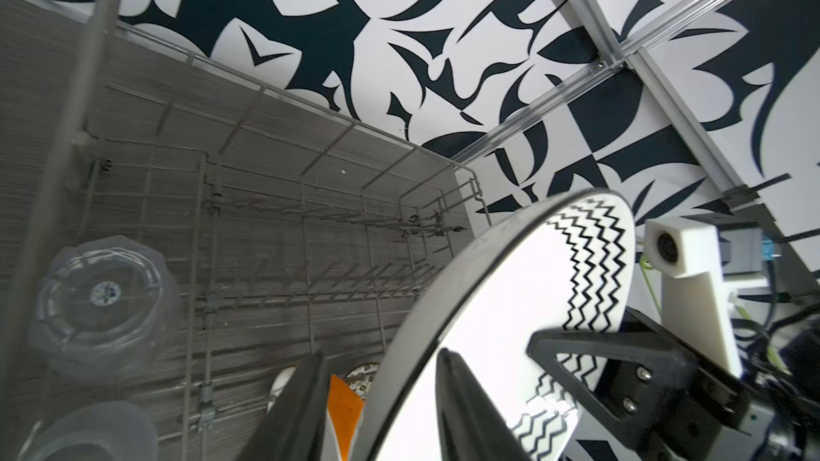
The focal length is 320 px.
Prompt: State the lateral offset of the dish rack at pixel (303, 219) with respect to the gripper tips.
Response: 10.6cm left, more or less.

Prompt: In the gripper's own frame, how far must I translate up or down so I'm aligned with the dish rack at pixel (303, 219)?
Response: Move 15.0cm down.

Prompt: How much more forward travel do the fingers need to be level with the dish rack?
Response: Around 33.2cm to go.

